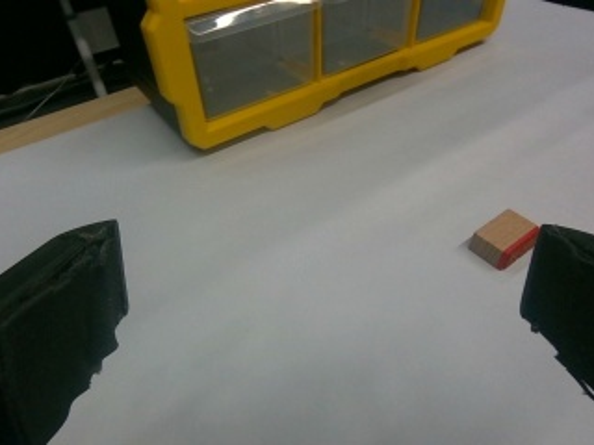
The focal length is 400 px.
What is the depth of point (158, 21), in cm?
25.9
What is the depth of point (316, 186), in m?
0.310
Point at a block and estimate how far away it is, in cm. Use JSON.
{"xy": [503, 240], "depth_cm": 23.8}
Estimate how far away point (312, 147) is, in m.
0.348
